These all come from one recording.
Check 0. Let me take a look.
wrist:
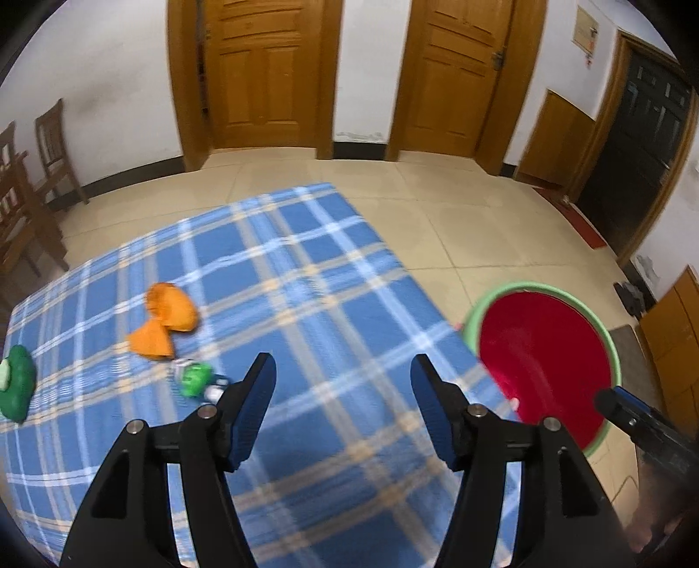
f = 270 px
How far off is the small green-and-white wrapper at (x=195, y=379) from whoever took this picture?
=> 15.2 centimetres
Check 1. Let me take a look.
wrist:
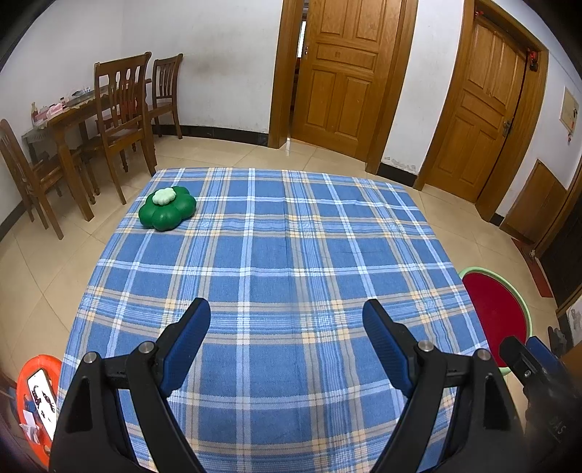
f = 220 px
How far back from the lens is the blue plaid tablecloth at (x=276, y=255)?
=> 29.0 centimetres
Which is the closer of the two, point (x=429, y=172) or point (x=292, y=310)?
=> Point (x=292, y=310)
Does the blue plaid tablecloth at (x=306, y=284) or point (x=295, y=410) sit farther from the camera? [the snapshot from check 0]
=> The blue plaid tablecloth at (x=306, y=284)
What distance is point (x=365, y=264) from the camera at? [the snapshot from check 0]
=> 25.2 centimetres
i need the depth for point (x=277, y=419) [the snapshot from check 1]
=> 15.2 centimetres
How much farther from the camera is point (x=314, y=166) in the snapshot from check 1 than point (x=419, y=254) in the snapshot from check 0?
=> 60.9 centimetres
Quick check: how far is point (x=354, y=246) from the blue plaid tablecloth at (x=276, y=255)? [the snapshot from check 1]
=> 11.5 centimetres
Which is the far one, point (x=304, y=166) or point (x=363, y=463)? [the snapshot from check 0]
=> Point (x=304, y=166)
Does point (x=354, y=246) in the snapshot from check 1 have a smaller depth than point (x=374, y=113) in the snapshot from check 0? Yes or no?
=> Yes
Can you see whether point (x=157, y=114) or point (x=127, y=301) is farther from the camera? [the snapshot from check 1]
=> Point (x=157, y=114)
